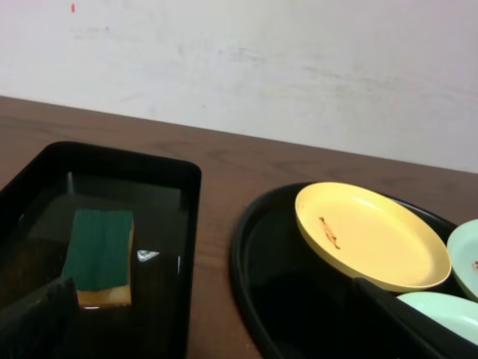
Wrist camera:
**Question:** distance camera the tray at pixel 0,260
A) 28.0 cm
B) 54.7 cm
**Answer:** A

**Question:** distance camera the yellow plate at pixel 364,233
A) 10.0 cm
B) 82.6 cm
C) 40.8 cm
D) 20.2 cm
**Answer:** C

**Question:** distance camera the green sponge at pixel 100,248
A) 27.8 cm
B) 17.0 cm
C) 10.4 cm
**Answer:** A

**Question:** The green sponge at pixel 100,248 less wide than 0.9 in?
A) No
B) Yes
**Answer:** A

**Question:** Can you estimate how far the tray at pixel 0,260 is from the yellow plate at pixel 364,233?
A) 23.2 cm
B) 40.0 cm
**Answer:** B

